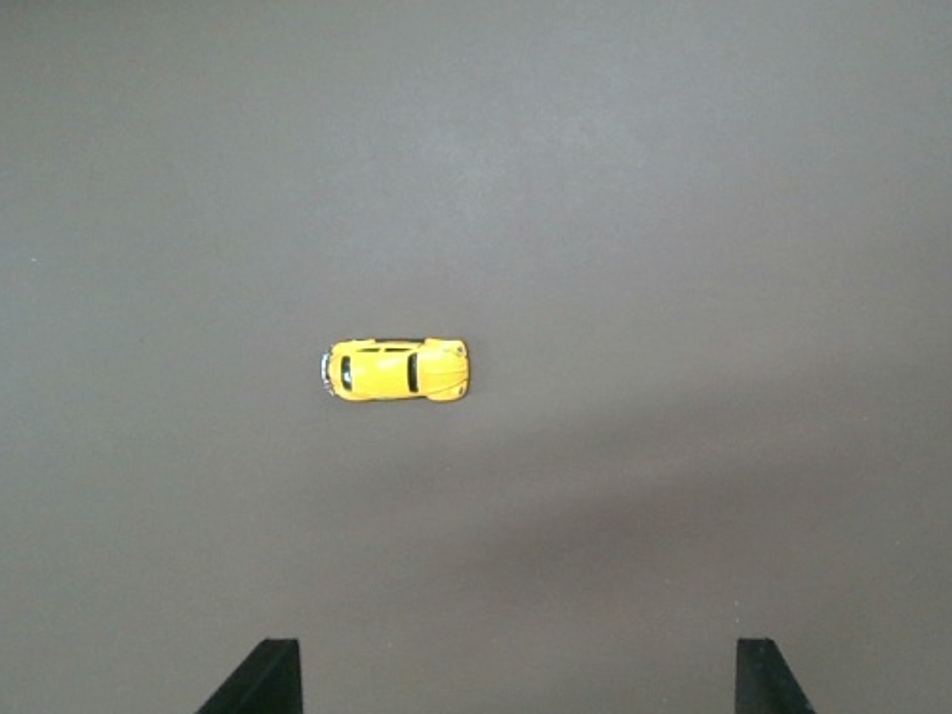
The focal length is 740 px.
[INFO] required TCP move to reach the car: left by 4.6 inches / up by 1.2 inches / forward by 15.3 inches
